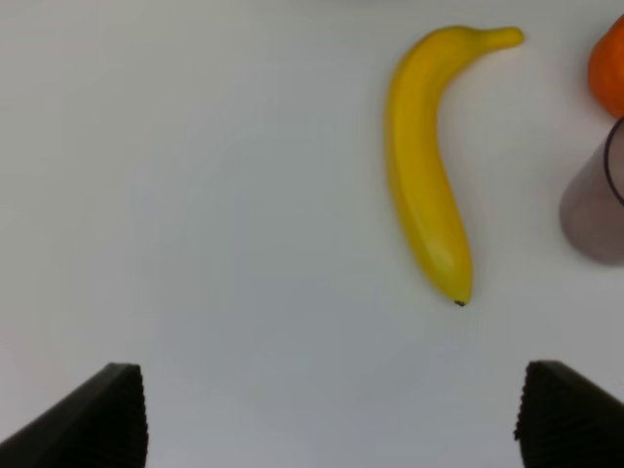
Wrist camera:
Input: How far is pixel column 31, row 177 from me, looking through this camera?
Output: 435 millimeters
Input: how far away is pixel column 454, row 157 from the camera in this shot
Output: 407 millimeters
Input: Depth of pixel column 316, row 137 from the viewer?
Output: 422 millimeters
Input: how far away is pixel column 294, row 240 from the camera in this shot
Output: 402 millimeters
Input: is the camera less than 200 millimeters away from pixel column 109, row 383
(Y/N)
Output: Y
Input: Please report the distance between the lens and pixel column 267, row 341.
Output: 385 millimeters
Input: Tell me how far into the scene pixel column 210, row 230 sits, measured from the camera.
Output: 410 millimeters
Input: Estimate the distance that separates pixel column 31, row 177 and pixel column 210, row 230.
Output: 141 millimeters
